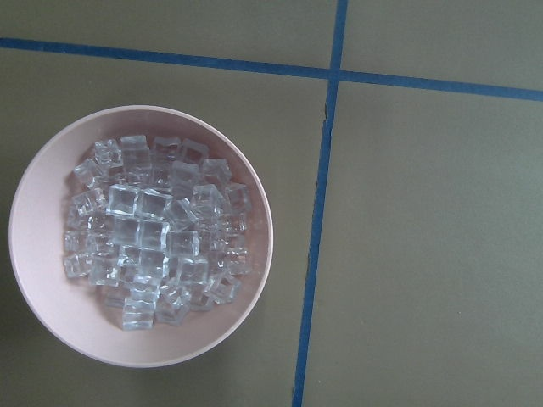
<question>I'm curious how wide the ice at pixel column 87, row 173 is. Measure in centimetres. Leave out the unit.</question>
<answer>2.0</answer>
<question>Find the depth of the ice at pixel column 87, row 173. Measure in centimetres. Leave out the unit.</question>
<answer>34.0</answer>
